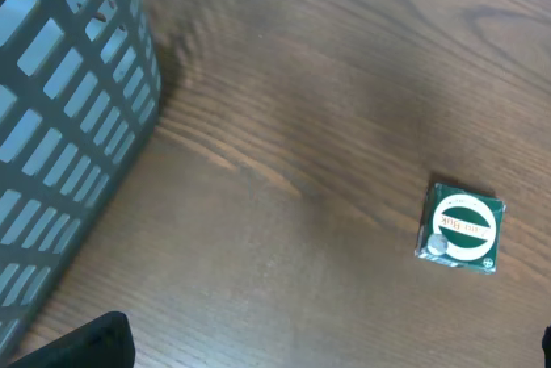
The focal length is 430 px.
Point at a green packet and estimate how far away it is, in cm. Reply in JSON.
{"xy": [461, 213], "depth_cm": 35.9}
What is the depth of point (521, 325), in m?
0.366
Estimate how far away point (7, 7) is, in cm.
15.8
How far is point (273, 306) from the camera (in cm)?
34.7
